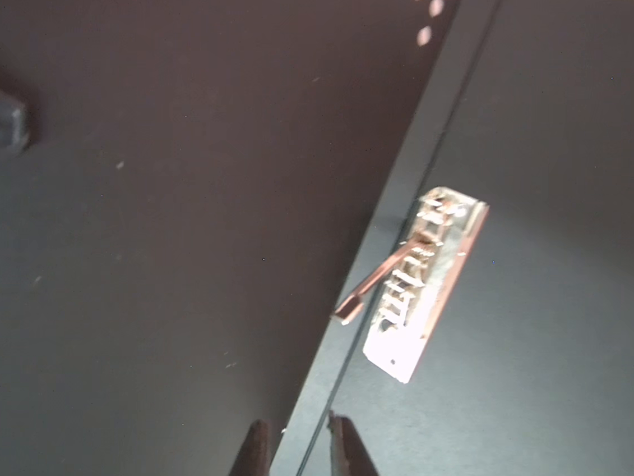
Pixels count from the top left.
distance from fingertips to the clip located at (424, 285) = 5 inches
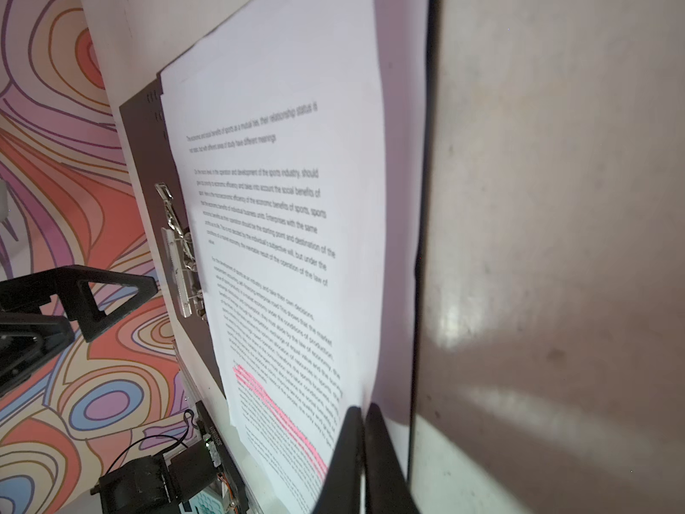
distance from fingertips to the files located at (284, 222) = 3 inches
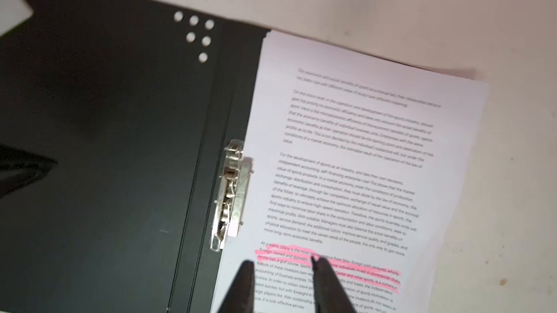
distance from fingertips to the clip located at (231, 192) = 6 inches
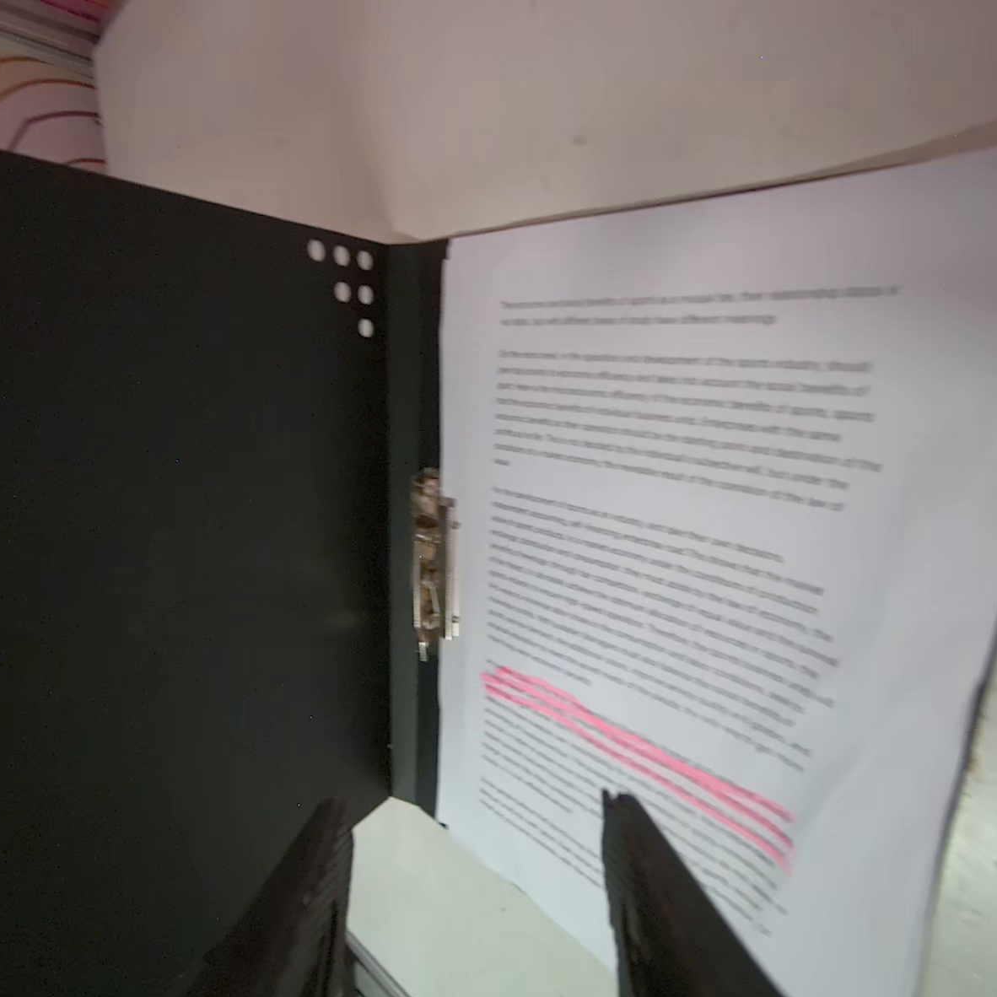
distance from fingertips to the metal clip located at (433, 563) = 8 inches
